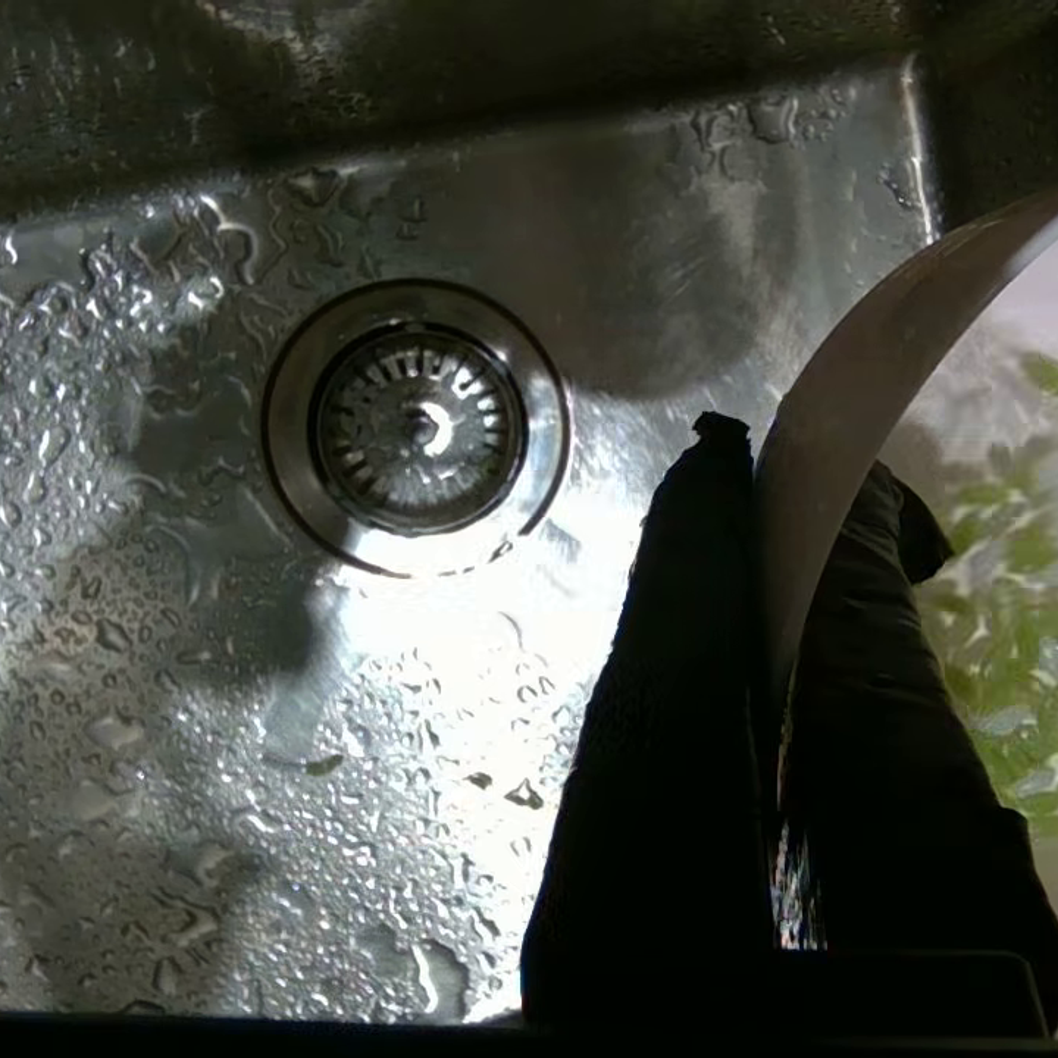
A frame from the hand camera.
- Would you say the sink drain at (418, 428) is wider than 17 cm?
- no
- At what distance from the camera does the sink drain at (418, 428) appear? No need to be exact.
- 37 cm from the camera.
